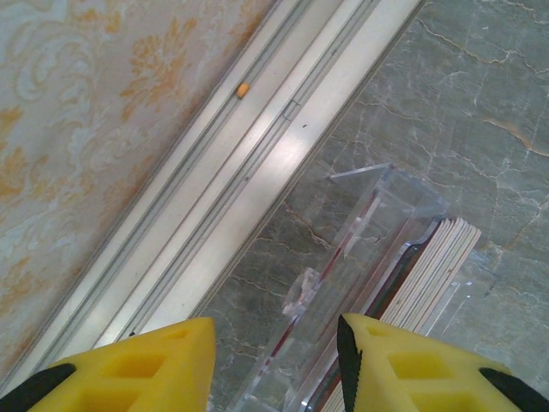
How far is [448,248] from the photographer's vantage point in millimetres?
100

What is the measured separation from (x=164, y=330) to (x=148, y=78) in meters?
0.122

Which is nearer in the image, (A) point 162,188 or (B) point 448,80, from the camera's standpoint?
(B) point 448,80

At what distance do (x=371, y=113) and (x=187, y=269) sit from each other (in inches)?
5.58

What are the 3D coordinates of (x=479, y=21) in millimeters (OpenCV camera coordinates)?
(121, -107, 193)

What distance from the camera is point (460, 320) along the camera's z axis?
0.661 feet

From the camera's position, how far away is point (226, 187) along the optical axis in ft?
0.660

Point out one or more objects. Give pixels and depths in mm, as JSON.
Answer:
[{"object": "wall", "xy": [69, 129], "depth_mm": 130}]

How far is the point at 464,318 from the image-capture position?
20.2 centimetres

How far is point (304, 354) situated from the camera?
201mm

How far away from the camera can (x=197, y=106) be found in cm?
23.3

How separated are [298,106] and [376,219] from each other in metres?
0.080

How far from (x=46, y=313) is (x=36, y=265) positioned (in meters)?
0.076

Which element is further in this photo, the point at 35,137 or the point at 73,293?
the point at 73,293

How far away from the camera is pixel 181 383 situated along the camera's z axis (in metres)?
0.067

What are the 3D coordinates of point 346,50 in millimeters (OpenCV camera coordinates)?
(45, -93, 199)

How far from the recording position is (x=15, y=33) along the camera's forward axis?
0.282ft
